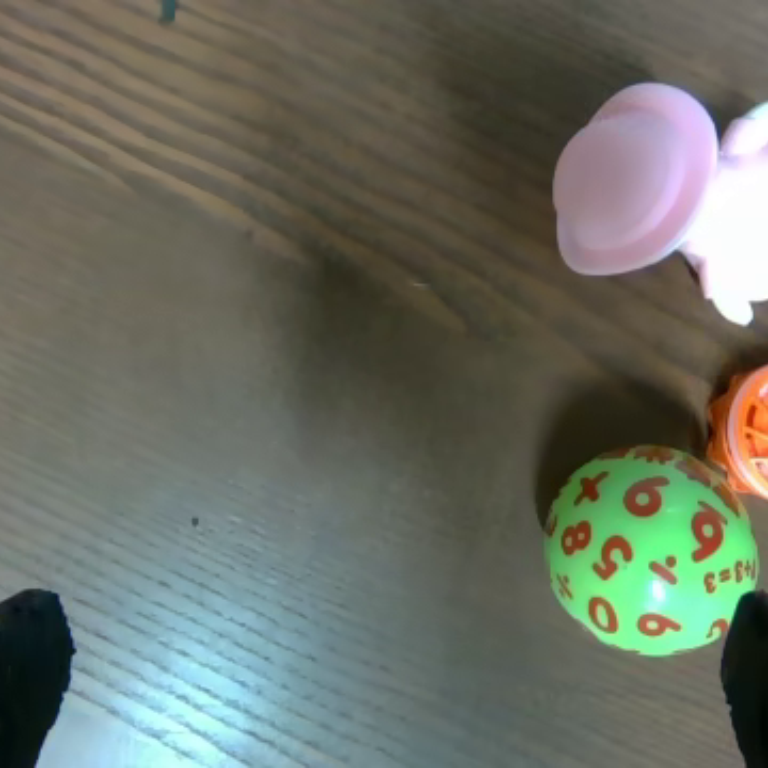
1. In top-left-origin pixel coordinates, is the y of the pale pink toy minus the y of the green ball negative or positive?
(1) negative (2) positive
1
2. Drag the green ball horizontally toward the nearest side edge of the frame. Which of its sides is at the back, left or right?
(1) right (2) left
2
